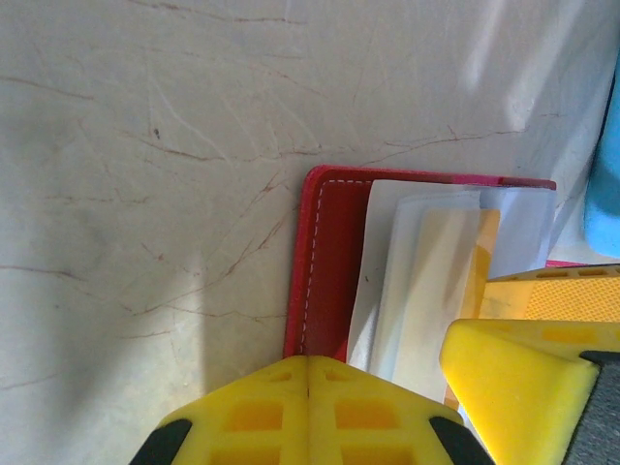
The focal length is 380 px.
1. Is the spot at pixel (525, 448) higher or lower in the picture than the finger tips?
lower
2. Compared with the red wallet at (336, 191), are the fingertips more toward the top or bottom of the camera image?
bottom
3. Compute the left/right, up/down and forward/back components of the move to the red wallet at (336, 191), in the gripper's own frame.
right 0.7 cm / up 4.3 cm / forward 1.4 cm
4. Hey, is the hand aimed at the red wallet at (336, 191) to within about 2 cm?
no
